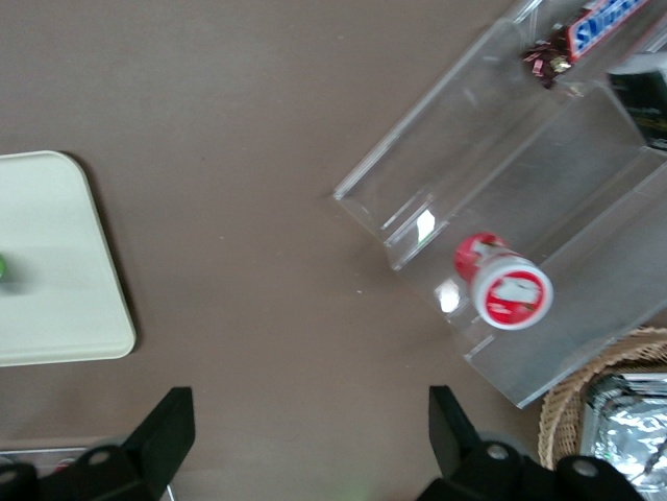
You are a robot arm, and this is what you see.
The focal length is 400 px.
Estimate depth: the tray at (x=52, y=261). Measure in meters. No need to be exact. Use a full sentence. The distance from the camera to the tray at (x=52, y=261) is 0.49 m.
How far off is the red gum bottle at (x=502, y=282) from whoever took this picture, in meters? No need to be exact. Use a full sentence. From the viewpoint of this photo, the red gum bottle at (x=502, y=282) is 0.29 m away.
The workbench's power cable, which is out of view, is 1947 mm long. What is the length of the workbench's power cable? The power cable is 1947 mm long.
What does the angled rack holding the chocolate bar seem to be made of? It seems to be made of clear plastic.
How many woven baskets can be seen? Just one
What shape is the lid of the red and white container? The lid is round.
